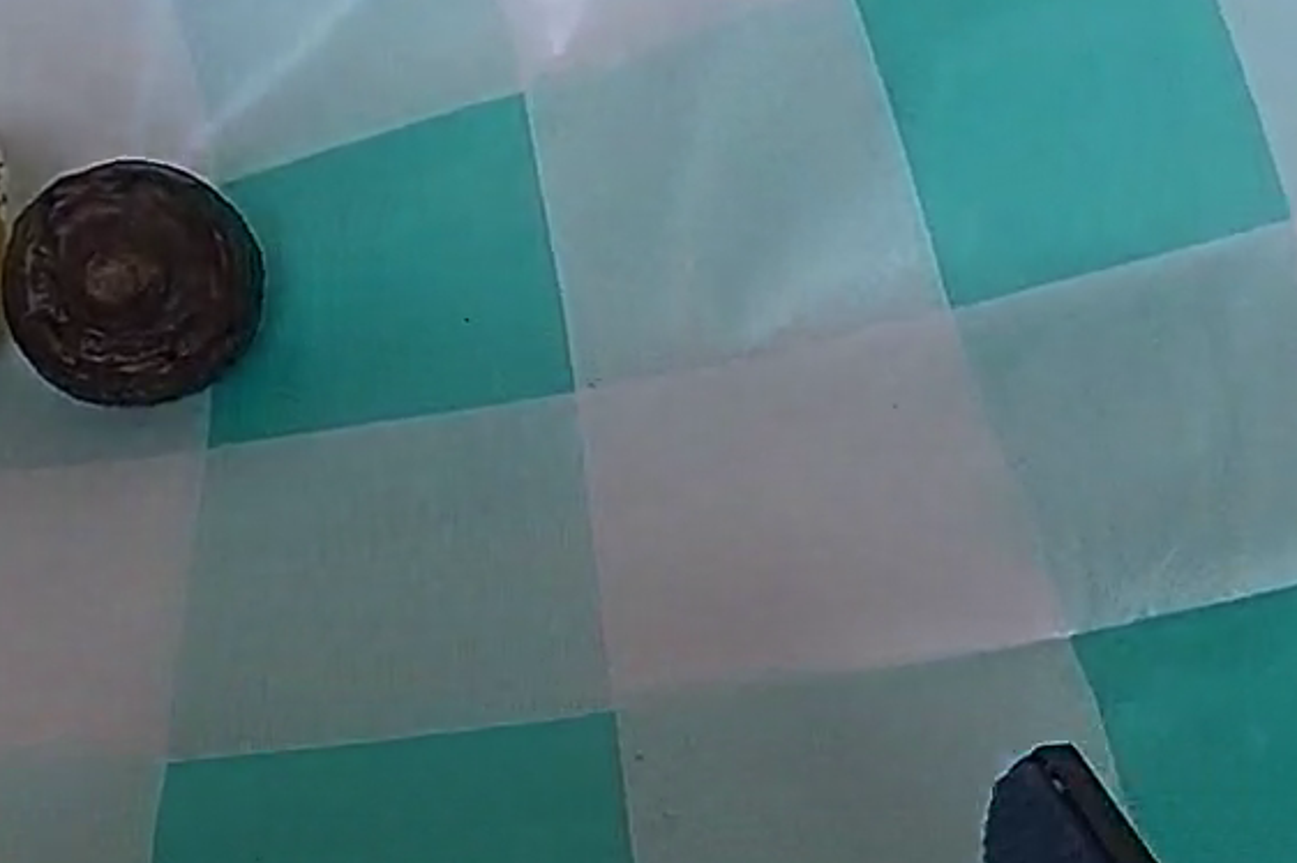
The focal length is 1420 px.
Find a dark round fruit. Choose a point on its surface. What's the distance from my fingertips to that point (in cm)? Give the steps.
Where the fingertips would meet: pixel (501, 788), depth: about 12.9 cm
Dark round fruit: pixel (125, 268), depth: about 21.5 cm
Ahead = object depth - fingertip depth = 21.5 - 12.9 = 8.6 cm
Right of the fingertips: about -5.7 cm
Down from the fingertips: about -5.6 cm
Straight-line distance = sqrt(ahead^2 + right^2 + down^2) = sqrt(8.6^2 + (-5.7)^2 + (-5.6)^2) = 11.7 cm
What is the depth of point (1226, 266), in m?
0.194
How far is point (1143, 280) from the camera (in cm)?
19.7
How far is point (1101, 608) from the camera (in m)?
0.167
